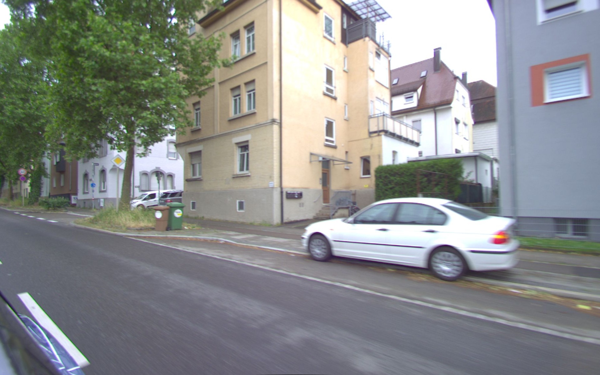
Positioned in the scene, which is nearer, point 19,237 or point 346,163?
point 19,237

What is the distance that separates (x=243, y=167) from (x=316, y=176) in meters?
5.13

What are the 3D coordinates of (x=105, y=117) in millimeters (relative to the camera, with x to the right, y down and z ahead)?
(-10437, -3677, 17114)

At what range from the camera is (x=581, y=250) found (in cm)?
822

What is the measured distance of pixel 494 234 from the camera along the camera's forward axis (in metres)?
5.09

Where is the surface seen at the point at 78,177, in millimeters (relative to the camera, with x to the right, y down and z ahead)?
(-26273, -1021, 37772)

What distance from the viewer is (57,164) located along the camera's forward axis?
137ft

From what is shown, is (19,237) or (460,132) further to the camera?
(460,132)

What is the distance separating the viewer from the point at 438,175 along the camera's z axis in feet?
51.6

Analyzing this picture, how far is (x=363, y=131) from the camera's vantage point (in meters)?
20.4

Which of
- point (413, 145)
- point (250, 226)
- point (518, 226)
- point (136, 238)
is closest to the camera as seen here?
point (518, 226)

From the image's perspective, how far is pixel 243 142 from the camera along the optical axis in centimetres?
1762

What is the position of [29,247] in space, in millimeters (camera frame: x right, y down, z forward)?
(-7381, 1650, 8644)

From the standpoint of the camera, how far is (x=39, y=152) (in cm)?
2732

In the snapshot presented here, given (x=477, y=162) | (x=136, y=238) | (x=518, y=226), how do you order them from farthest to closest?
(x=477, y=162) → (x=136, y=238) → (x=518, y=226)

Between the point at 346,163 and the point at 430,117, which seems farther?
the point at 430,117

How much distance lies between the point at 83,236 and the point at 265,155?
8.51 m

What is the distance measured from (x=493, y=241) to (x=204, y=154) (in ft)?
57.8

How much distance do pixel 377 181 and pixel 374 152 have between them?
2.91 m

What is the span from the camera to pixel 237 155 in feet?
59.1

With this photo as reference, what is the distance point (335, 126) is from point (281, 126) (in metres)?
5.21

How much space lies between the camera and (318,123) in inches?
737

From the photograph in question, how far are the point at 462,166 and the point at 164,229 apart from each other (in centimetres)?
1369
